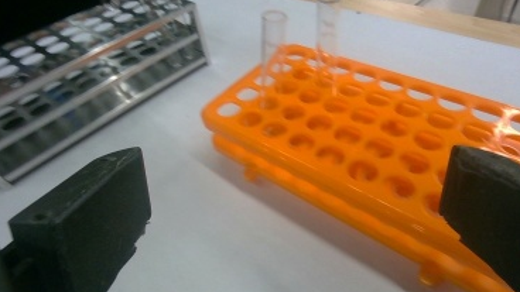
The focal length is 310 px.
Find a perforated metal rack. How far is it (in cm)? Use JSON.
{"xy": [40, 112], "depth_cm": 27.3}
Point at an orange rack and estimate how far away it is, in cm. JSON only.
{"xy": [351, 141], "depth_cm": 20.5}
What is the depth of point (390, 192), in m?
0.173
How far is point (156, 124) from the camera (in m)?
0.308
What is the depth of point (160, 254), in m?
0.213
